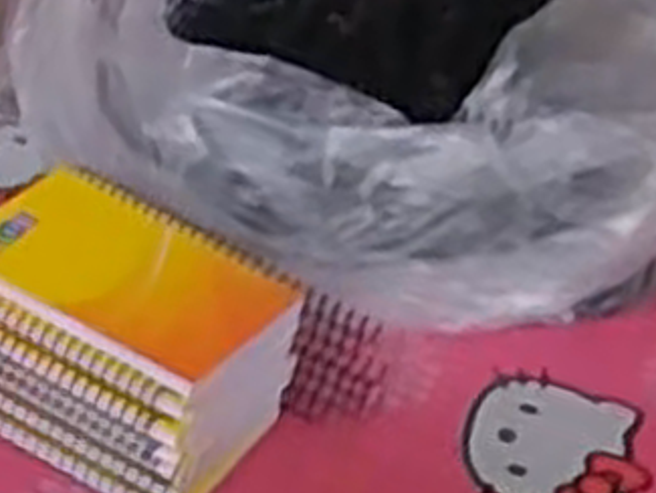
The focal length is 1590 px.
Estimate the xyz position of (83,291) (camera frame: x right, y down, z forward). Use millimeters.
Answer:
(-99, 19, 642)

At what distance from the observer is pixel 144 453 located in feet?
2.021

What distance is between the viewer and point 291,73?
2.451 feet

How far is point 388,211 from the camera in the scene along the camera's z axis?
71.8 centimetres

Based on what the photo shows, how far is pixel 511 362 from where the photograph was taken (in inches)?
29.25

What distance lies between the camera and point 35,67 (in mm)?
798

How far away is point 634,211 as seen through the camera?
732mm

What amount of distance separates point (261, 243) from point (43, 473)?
0.490 feet

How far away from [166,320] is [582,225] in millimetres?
202

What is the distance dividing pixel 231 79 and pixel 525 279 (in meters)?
0.164

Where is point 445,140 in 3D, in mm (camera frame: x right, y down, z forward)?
(52, -48, 734)

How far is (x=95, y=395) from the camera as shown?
0.623 m

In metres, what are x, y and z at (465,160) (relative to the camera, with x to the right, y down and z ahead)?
(0.060, -0.039, 0.731)

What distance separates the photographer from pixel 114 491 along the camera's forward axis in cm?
63.5

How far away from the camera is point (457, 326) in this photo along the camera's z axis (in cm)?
75.3
